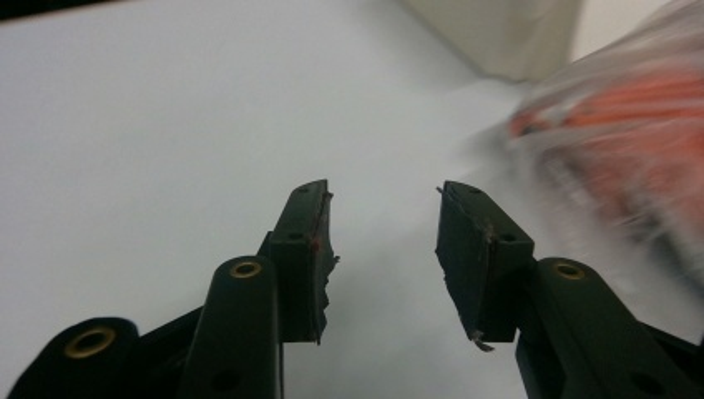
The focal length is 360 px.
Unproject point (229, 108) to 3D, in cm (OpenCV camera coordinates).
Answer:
(-8.2, -6.1, 24.2)

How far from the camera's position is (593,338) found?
0.054 metres

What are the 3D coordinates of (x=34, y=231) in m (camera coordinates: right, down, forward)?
(-0.163, 0.016, 0.184)

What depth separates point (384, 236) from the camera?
184mm

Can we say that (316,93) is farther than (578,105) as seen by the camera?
Yes

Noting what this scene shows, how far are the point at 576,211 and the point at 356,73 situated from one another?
0.558 feet

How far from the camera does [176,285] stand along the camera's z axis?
0.167 m

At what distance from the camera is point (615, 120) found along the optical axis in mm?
177

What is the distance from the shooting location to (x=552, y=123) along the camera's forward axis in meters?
0.192

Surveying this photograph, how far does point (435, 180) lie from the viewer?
20.6 centimetres

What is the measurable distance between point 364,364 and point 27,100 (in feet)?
0.929

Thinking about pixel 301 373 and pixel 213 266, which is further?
pixel 213 266

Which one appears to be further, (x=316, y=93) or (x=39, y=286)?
(x=316, y=93)

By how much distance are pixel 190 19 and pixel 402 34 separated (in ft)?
0.606

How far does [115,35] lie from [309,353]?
0.303 meters

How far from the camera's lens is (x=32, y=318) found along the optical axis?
0.517ft

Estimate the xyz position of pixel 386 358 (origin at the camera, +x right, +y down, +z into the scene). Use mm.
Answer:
(14, 66, 149)

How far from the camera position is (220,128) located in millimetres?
230

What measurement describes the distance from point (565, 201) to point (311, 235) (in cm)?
16.6

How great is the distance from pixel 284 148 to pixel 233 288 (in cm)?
16.2

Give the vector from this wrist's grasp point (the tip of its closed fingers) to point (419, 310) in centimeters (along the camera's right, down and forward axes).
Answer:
(2.0, 4.2, 4.8)

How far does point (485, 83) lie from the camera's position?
0.848 feet

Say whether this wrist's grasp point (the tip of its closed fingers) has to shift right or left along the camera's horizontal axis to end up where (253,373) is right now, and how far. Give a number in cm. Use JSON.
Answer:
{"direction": "left", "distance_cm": 2.3}

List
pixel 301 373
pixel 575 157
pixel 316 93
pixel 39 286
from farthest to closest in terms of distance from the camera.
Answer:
pixel 316 93
pixel 575 157
pixel 39 286
pixel 301 373

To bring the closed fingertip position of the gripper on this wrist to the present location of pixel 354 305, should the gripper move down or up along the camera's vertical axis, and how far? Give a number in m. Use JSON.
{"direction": "down", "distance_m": 0.040}

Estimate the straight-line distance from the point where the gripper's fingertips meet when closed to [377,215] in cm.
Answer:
7.8

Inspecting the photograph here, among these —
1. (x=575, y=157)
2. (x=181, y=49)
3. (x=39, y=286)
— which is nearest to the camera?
(x=39, y=286)
